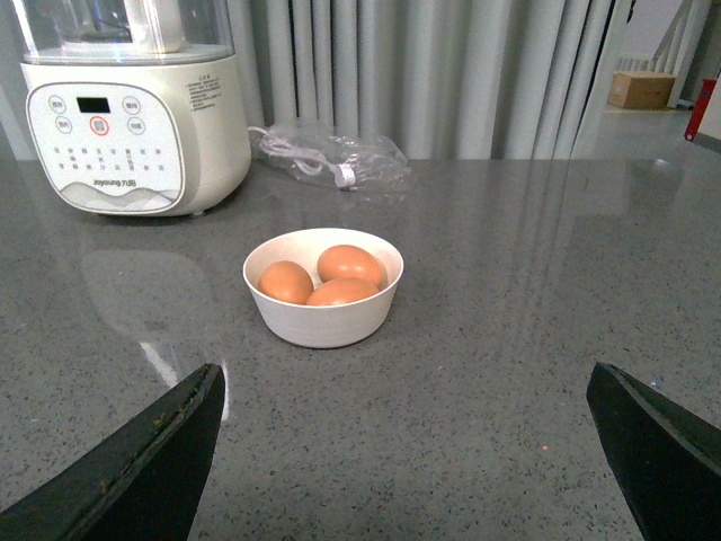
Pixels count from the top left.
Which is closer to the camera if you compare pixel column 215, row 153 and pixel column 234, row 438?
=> pixel column 234, row 438
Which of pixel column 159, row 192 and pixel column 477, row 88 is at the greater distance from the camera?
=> pixel column 477, row 88
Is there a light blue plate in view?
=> no
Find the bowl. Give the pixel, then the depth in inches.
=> column 327, row 320, 12 in
